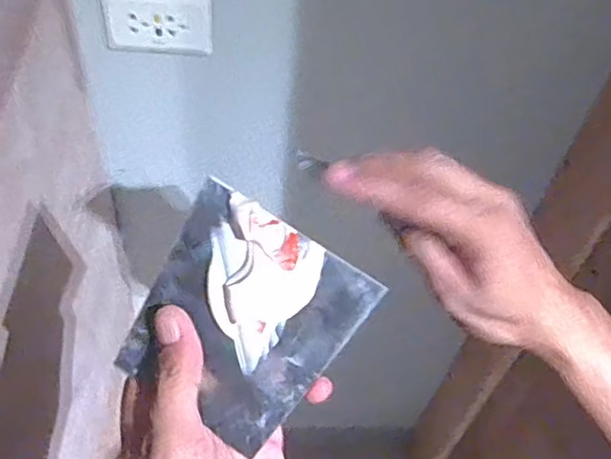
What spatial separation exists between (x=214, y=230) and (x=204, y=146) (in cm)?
57.5

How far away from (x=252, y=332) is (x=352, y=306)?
4.8 centimetres

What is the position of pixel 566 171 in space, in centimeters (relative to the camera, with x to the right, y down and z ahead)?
(36.6, -8.1, 86.0)

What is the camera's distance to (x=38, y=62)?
0.571 metres

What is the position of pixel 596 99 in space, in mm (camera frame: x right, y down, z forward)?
(375, -167, 794)

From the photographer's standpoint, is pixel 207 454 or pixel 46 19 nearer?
pixel 207 454

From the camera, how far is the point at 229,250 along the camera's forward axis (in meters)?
0.285

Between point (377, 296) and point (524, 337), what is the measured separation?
139mm

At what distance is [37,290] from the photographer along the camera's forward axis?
58.5 centimetres

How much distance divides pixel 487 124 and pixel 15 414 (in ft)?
2.381

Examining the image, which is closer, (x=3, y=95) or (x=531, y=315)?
(x=531, y=315)

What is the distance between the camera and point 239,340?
0.923 ft

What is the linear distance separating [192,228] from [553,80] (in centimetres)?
69.0

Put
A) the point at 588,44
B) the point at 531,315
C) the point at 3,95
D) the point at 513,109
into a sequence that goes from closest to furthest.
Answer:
the point at 531,315
the point at 3,95
the point at 588,44
the point at 513,109

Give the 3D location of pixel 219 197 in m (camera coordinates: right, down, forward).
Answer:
(-0.041, -0.015, 0.288)

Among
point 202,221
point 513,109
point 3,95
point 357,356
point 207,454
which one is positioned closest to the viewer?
point 207,454

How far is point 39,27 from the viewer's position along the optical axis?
56.8 cm

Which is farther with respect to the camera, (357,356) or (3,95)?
(357,356)

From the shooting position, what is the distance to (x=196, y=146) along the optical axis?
2.762 ft

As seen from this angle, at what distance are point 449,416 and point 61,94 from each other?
3.845 feet

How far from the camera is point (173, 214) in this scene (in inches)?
35.22

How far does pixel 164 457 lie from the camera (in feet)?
0.821

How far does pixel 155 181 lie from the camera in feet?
2.850
